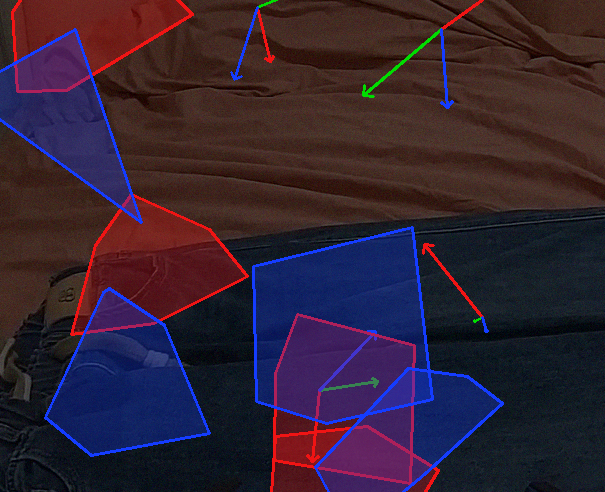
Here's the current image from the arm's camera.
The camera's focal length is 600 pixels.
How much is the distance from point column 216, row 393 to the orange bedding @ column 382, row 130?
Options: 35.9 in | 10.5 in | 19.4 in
19.4 in

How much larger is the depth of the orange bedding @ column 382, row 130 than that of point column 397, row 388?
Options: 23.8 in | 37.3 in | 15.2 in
15.2 in

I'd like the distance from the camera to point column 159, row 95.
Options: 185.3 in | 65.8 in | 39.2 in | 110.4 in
39.2 in

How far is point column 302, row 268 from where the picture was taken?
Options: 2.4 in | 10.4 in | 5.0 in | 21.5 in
21.5 in

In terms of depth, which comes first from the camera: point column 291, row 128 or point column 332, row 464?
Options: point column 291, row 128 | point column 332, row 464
point column 332, row 464

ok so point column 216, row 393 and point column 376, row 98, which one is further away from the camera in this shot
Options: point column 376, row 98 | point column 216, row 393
point column 376, row 98

